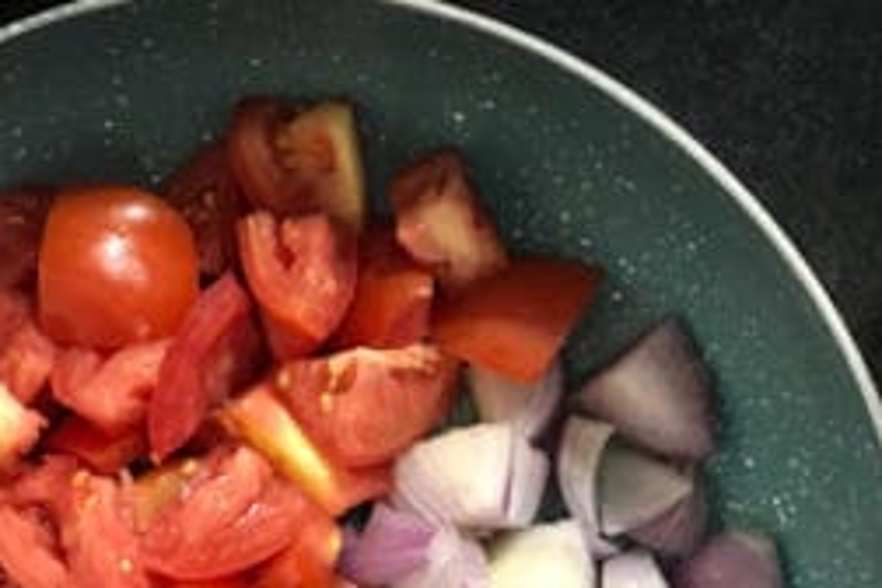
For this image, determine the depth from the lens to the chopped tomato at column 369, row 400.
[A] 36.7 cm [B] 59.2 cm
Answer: [B]
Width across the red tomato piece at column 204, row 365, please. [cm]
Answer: 1.6 cm
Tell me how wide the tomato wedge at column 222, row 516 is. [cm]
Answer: 2.3 cm
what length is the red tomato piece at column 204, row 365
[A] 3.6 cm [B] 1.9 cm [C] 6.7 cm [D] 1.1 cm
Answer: [A]
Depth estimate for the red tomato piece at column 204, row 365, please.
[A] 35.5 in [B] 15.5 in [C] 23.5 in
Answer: [C]
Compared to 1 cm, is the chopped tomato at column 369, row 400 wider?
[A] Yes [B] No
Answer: [A]
